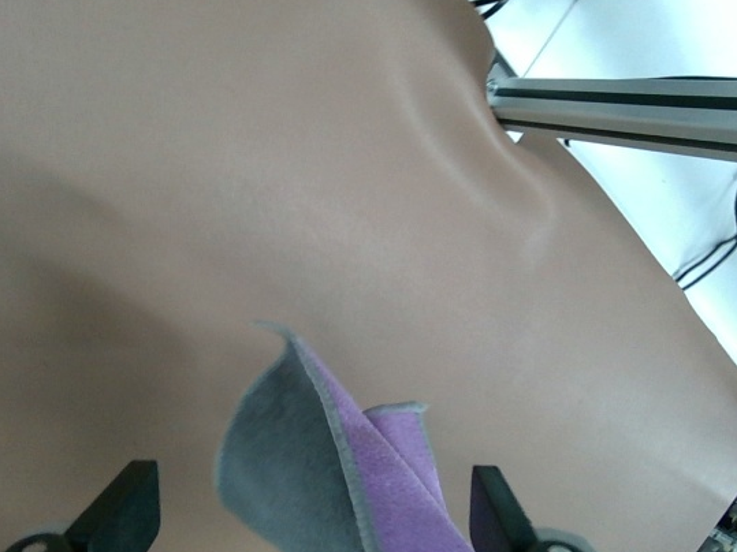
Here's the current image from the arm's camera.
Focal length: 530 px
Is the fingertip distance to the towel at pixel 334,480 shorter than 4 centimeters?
no
